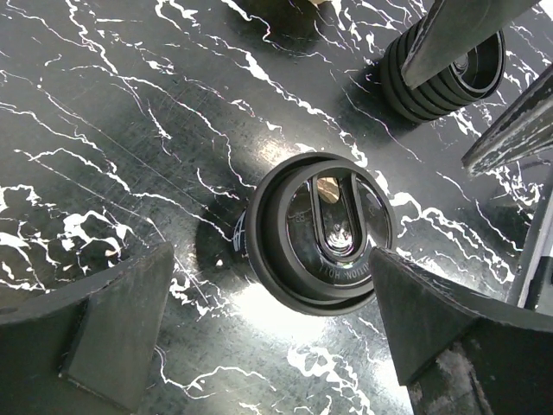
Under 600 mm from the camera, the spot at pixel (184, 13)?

yep

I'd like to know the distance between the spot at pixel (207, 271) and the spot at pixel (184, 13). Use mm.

213 mm

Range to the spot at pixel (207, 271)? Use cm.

25.5 cm

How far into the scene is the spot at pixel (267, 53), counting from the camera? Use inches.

11.8 in

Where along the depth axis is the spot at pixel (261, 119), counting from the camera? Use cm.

28.9 cm

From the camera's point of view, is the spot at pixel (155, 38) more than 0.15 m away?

yep

